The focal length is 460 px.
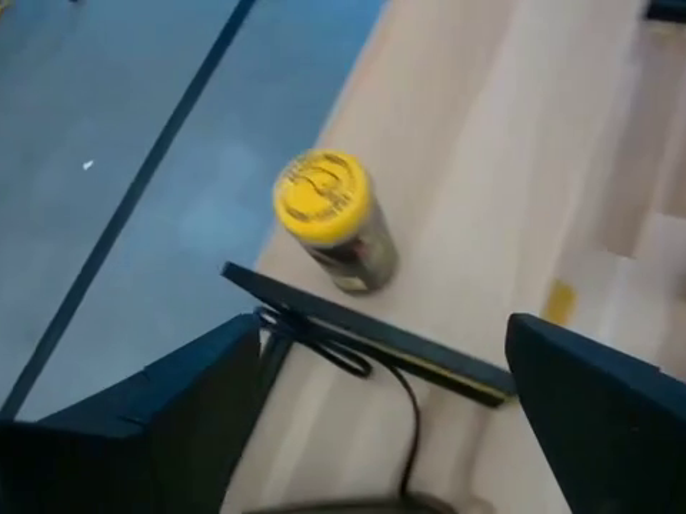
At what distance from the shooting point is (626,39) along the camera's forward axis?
337 mm

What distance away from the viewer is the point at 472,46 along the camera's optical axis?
1.200ft

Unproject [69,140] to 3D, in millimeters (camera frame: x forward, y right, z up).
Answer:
(1773, -1062, 451)

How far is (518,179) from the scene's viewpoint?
31.9 centimetres

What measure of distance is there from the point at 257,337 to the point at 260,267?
24.4 cm

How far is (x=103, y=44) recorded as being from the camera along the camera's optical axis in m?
1.922

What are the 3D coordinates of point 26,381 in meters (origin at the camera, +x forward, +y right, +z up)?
(1.434, -1.002, -0.396)

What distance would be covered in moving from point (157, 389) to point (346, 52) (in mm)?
1698

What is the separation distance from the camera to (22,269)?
1.597 metres

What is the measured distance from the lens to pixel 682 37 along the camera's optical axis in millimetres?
489

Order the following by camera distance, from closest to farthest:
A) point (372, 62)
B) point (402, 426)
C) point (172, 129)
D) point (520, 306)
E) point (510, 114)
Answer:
point (520, 306) → point (510, 114) → point (372, 62) → point (402, 426) → point (172, 129)

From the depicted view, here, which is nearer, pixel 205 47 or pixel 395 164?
pixel 395 164

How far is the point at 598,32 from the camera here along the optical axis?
345mm

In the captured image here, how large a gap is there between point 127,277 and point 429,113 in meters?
1.373

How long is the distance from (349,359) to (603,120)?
0.899ft

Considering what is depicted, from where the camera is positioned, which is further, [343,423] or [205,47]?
[205,47]

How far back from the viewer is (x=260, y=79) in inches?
65.01

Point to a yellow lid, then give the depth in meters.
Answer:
[333,219], 0.219 meters
